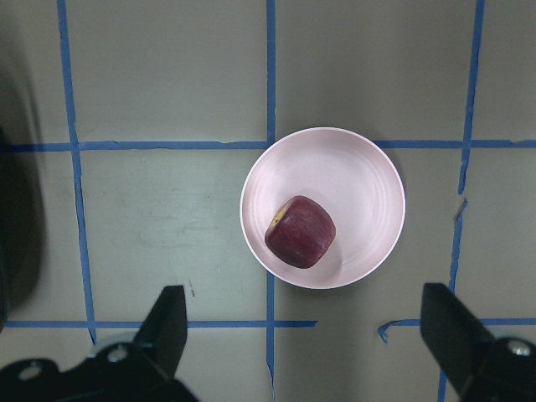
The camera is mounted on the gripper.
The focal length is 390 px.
1. Report the distance the bowl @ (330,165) lies ahead of the fingertips along the gripper's heading.
33.0cm
2. In this wrist-cam shot, is the bowl right of the fingers? (yes/no)
Yes
3. Forward distance along the approach axis, fingertips to the apple?
25.2cm
4. From what the wrist cam shows, up or down to be dead-on the bowl?
Up
5. Is the arm lined up on the apple, give or take 3cm? (yes/no)
No
